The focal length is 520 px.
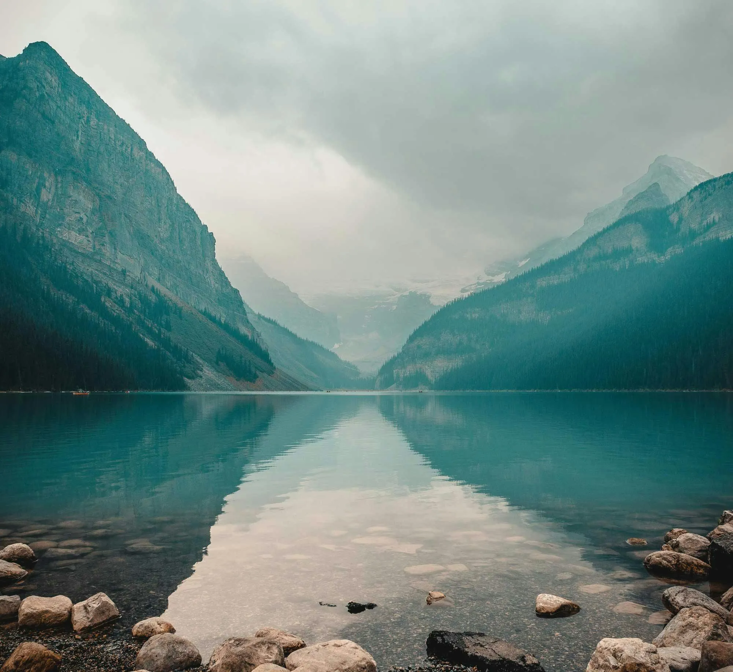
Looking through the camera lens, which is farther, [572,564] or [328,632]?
[572,564]

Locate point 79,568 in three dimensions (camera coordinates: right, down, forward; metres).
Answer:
(-9.20, 7.46, 16.81)

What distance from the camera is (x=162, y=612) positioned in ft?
44.7

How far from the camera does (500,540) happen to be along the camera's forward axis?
20.8 meters

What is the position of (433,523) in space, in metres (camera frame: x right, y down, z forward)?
(2.98, 8.37, 23.36)

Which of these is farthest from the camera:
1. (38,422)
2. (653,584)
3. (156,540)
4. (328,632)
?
(38,422)

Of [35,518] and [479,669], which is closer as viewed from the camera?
[479,669]

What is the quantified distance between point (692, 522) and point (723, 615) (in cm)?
1234

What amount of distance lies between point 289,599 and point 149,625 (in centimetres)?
386

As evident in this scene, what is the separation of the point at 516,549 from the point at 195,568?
1145 cm

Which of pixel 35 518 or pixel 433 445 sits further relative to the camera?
pixel 433 445

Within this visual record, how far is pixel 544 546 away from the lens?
19.9 m

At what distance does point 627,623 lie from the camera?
13.1 metres

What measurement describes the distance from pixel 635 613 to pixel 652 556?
4.32 meters

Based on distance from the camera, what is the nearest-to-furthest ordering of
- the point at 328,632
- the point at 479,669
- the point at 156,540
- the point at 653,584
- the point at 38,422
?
the point at 479,669 → the point at 328,632 → the point at 653,584 → the point at 156,540 → the point at 38,422

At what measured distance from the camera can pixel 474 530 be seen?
22328 mm

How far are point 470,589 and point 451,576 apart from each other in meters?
1.23

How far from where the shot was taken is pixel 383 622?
1309 cm

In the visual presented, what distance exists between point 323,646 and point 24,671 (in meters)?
5.80

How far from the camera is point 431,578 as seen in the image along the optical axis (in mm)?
16484

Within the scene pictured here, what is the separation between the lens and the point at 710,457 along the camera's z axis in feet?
145

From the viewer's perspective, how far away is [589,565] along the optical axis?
17.7m

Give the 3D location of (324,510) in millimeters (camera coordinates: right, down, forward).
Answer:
(-2091, 8693, 26141)
